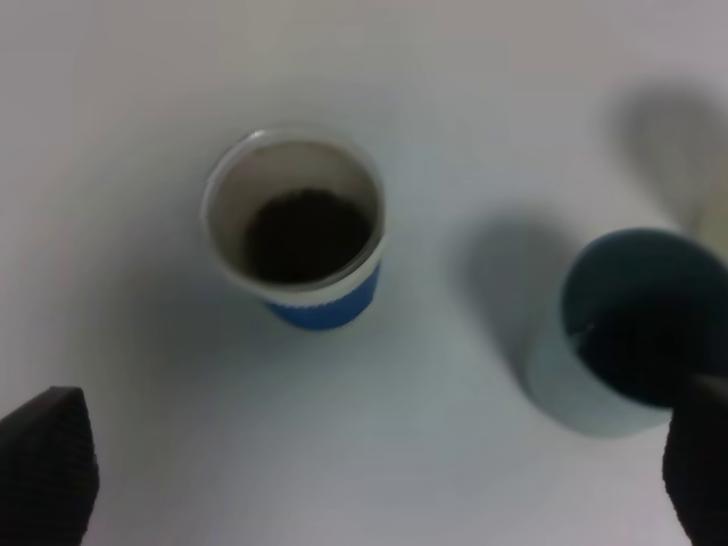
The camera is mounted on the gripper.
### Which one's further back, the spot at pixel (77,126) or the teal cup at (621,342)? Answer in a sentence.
The spot at pixel (77,126) sits farther back.

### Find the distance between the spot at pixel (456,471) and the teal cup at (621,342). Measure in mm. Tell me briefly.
Just about 101 millimeters.

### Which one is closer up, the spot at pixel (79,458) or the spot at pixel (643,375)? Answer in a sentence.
The spot at pixel (79,458) is closer to the camera.

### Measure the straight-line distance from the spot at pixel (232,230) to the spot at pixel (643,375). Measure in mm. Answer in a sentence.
That's roughly 201 millimeters.

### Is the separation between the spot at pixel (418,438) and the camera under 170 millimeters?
Nope

